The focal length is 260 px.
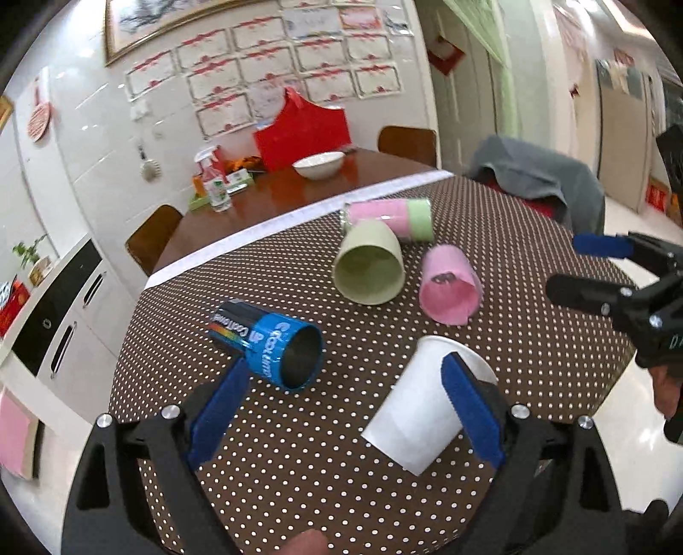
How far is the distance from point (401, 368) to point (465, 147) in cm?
242.8

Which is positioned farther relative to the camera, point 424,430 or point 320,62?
point 320,62

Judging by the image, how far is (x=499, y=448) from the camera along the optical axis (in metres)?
0.06

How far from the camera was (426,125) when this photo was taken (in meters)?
1.34

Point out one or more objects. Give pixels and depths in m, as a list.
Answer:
- green cup (369, 267): 0.326 m
- blue metal cup (273, 348): 0.210 m
- white paper cup (421, 410): 0.146 m
- pink cup (448, 286): 0.301 m
- dotted brown tablecloth (299, 470): 0.178 m

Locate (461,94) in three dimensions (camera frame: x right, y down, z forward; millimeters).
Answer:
(1014, -1641, 1649)

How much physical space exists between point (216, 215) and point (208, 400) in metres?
0.81

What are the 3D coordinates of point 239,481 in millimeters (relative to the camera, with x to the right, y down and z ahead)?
(-92, 173, 172)

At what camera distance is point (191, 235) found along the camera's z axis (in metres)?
0.66

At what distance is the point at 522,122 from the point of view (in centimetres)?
142.7

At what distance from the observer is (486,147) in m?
0.69

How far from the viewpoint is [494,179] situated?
2.183 ft

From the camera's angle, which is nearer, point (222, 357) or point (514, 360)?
point (514, 360)

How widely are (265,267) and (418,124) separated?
1421mm

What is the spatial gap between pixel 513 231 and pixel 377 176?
43.1cm

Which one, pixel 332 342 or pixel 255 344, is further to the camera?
pixel 332 342

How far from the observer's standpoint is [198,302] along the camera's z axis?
39.0cm

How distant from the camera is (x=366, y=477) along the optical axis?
16.5 cm
